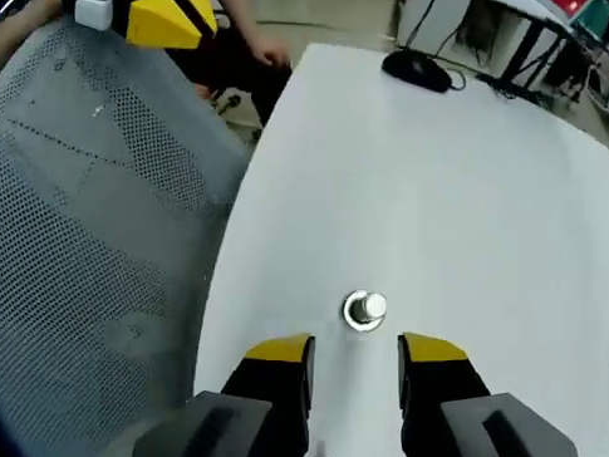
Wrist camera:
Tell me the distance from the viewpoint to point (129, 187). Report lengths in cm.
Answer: about 19.3 cm
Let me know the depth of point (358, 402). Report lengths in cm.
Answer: about 20.3 cm
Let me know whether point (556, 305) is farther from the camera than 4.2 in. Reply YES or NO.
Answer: YES
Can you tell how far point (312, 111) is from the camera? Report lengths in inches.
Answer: about 13.0 in
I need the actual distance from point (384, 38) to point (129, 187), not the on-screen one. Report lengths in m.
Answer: about 2.396 m
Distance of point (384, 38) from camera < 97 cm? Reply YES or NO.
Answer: NO
